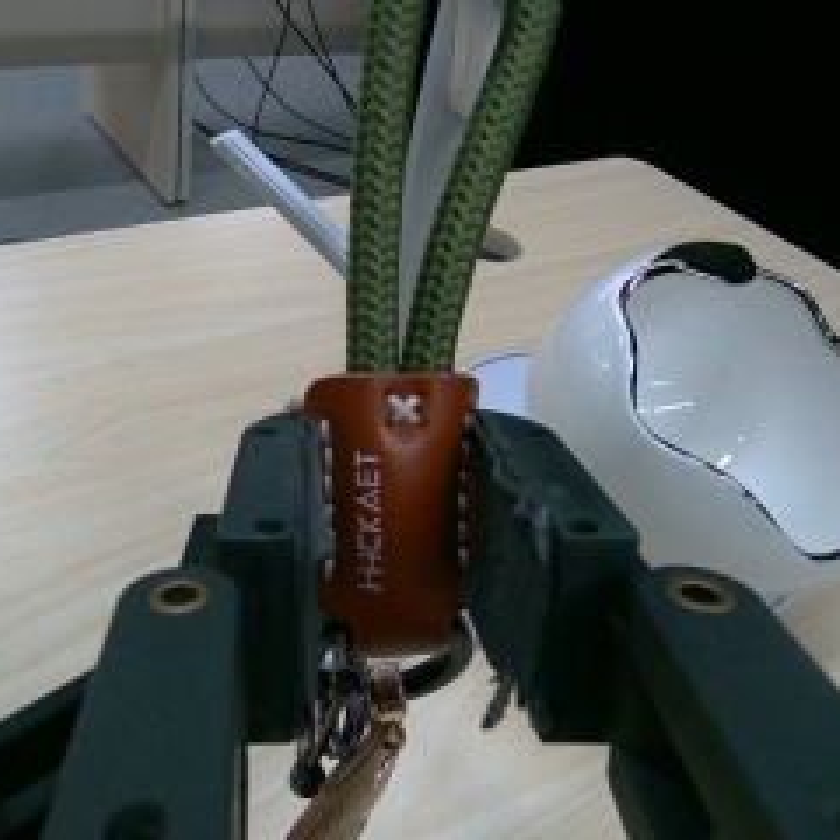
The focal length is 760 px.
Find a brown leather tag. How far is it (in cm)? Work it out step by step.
Pixel: (390, 418)
Edges: (390, 376), (390, 656)
Size in the image = 656 − 376 = 280 px
Physical size ≈ 3.5 cm
Distance = focal length × physical size / size in the image = 760 × 3.5 / 280 = 9.5 cm
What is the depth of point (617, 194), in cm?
59.7
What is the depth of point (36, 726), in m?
0.067
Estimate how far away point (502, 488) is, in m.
0.085
